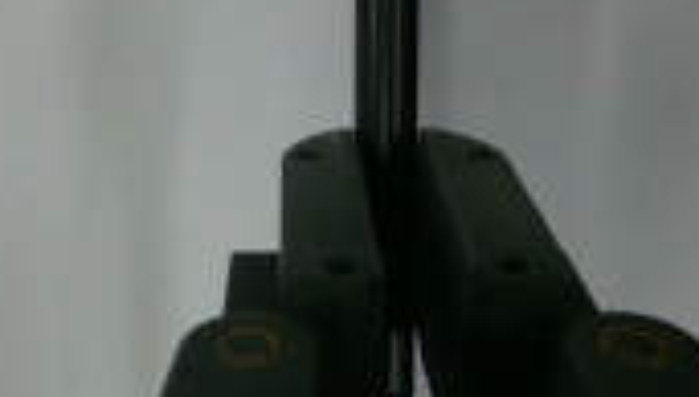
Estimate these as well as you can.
The point at column 431, row 10 lies at roughly 17.2 centimeters from the camera.
By my estimate, the point at column 235, row 42 is 16.7 centimeters from the camera.
The camera sees the point at column 557, row 47 at a depth of 17.6 centimeters.
